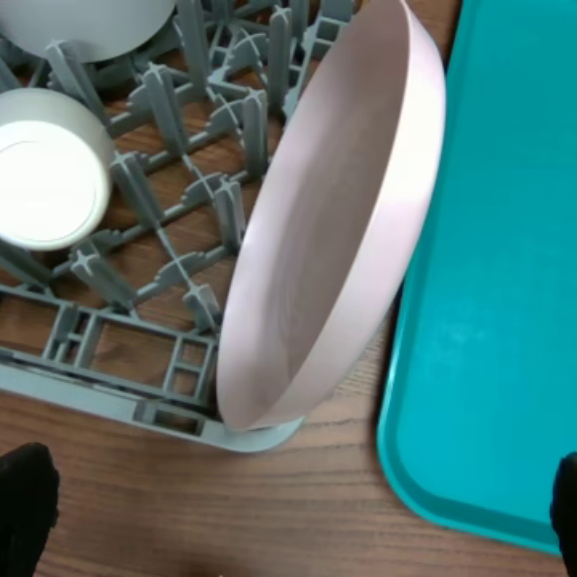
Question: Is the white plate at (330, 241) left or right of the robot hand?
Answer: right

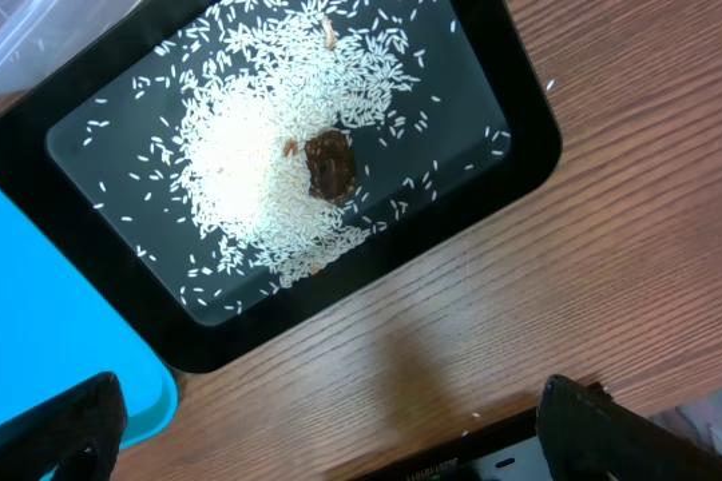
Question: Is the black tray at (64, 134) left or right of the robot hand?
Answer: left

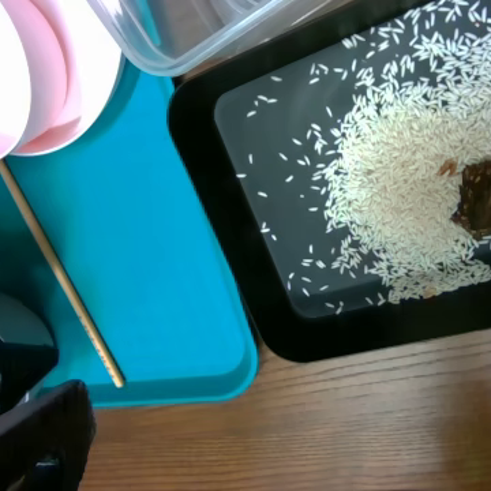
Question: Is the rice grains at (394, 205) left or right of the robot hand?
Answer: right

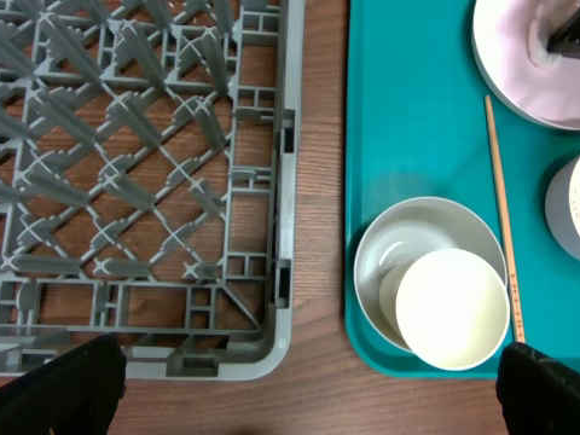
Question: Is the grey bowl at (410, 224) left or right of the robot hand?
Answer: right

